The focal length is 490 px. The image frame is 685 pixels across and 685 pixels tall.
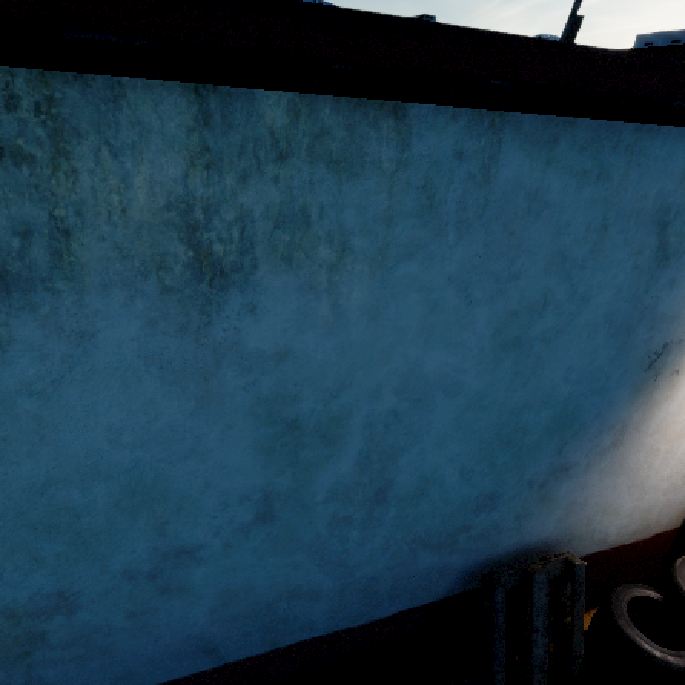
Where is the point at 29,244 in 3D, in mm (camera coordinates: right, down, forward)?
(-1075, -335, 1667)

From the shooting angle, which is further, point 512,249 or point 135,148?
point 512,249

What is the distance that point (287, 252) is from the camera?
2012 millimetres

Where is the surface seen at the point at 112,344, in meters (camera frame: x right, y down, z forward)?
(-0.90, 0.01, 1.92)

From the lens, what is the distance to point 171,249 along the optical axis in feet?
6.04

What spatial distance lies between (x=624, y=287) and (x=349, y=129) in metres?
1.90

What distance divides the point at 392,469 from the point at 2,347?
196 cm

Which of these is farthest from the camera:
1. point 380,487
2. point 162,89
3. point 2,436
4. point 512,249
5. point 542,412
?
point 542,412

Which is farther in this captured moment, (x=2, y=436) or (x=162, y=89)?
(x=2, y=436)

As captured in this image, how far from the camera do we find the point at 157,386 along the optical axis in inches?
81.1

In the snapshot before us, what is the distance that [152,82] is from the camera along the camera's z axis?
5.23ft

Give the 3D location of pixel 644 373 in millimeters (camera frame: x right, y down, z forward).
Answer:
(1966, 206, 3247)

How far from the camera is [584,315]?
281 cm

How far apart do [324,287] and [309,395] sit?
1.79 feet

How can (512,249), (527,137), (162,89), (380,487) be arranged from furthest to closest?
(380,487)
(512,249)
(527,137)
(162,89)

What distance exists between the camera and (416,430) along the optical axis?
8.95 feet

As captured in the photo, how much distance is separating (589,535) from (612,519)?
0.22 metres

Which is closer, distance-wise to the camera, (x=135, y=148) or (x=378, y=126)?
(x=135, y=148)

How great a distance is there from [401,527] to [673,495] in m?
2.61

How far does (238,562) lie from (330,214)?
1924 mm

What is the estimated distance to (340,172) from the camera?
195 cm

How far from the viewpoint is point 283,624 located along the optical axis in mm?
3040

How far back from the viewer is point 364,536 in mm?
2956
